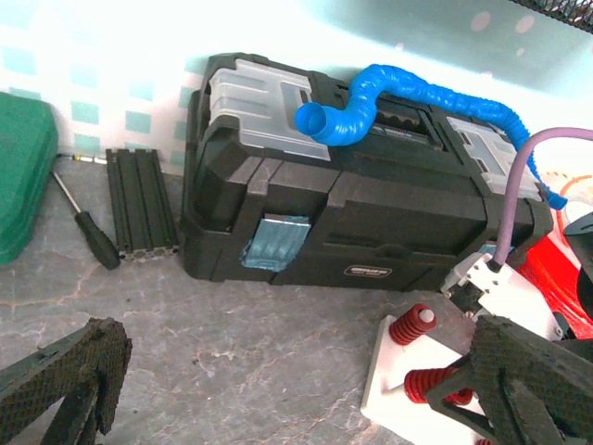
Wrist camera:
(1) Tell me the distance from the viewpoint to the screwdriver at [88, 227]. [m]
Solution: 0.379
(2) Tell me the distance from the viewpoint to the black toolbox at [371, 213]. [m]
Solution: 0.331
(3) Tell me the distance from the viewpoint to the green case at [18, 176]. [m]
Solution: 0.343
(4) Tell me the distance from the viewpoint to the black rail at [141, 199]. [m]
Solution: 0.421
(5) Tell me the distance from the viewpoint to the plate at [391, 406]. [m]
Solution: 0.374
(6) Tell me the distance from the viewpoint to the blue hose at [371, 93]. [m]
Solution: 0.345
